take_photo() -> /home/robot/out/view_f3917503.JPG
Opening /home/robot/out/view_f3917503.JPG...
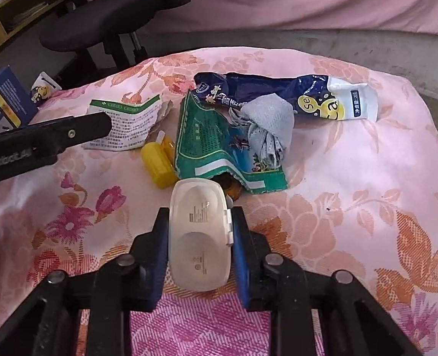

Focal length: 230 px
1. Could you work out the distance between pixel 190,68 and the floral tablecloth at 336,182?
17.3 cm
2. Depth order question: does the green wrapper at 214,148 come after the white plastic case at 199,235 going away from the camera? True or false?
true
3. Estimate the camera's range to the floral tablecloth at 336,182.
13.5 cm
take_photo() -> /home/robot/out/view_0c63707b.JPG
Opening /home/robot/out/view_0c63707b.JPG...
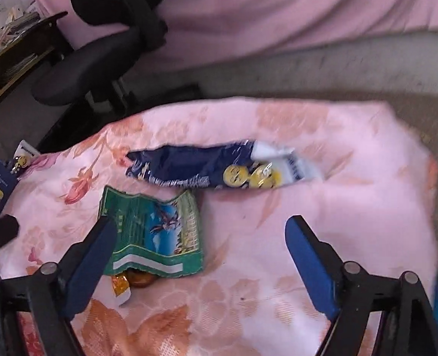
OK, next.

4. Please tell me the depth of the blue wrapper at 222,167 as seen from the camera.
15.6 cm
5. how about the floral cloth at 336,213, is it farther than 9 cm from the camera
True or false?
true
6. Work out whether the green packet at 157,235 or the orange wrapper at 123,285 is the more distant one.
the green packet
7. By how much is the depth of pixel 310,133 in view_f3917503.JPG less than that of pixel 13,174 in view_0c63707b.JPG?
6.3 cm
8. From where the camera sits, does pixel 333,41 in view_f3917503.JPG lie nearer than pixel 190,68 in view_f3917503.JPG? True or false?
false
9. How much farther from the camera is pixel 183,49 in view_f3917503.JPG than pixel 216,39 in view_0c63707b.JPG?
23.9 cm
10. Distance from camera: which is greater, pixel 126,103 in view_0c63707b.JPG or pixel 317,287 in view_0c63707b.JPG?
pixel 126,103 in view_0c63707b.JPG
